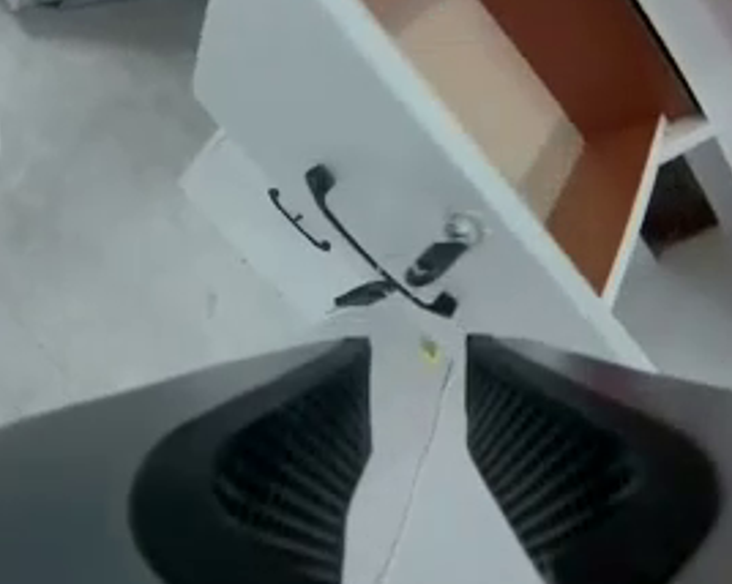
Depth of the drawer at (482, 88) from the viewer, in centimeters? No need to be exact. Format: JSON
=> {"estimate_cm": 33}
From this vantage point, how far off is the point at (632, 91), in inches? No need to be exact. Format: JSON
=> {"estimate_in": 12}
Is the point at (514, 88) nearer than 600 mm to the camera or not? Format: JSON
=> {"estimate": true}
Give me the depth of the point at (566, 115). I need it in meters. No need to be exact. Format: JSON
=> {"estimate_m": 0.37}
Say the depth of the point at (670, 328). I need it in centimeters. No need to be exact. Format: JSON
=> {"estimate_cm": 70}
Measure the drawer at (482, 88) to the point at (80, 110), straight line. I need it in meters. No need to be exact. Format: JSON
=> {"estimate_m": 0.59}
